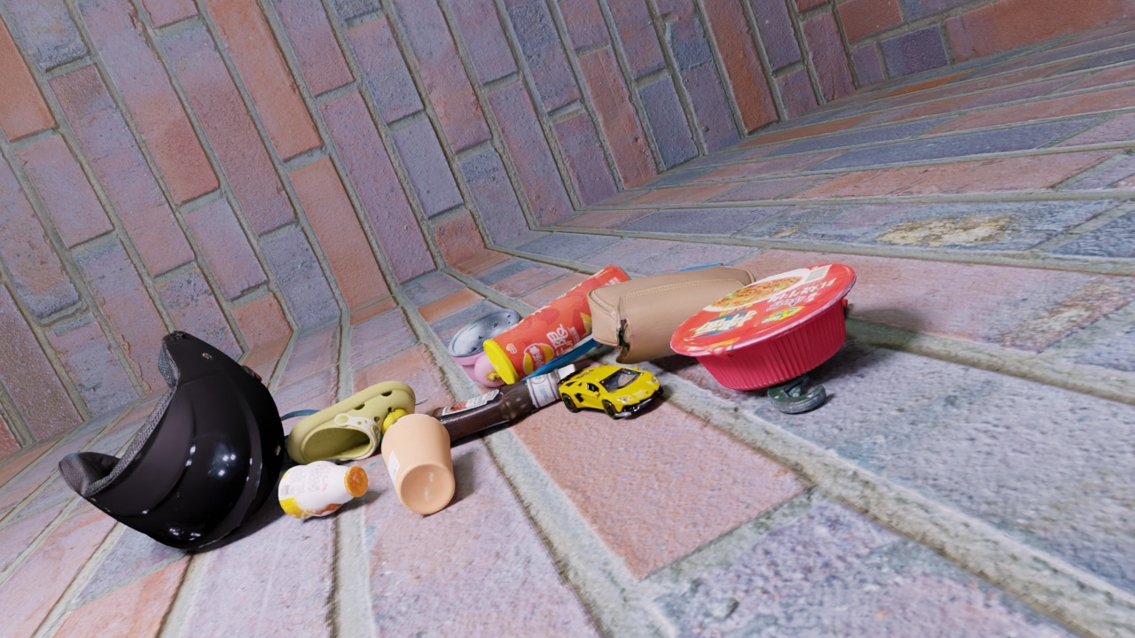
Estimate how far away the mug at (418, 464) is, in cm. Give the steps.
Opposite edges: (419, 413), (419, 514)
Physical size across the line of sight ≈ 10.9 cm
Size in the image = 514 - 413 = 101 px
Focal length ≈ 810 px
Depth = focal length · physical size / size in the image = 810 · 10.9 / 101 = 87.4 cm
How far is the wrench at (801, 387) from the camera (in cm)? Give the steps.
Opposite edges: (846, 308), (769, 399)
Physical size across the line of sight ≈ 12.4 cm
Size in the image = √((846 - 769)² + (399 - 308)²) = 119 px
Depth = focal length · physical size / size in the image = 810 · 12.4 / 119 = 84.4 cm
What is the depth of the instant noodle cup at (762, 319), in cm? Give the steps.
Opposite edges: (674, 351), (855, 273)
Physical size across the line of sight ≈ 19.7 cm
Size in the image = √((855 - 674)² + (351 - 273)²) = 197 px
Depth = focal length · physical size / size in the image = 810 · 19.7 / 197 = 81.0 cm
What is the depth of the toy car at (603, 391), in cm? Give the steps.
Opposite edges: (558, 385), (659, 395)
Physical size across the line of sight ≈ 11.6 cm
Size in the image = √((659 - 558)² + (395 - 385)²) = 101 px
Depth = focal length · physical size / size in the image = 810 · 11.6 / 101 = 93.0 cm
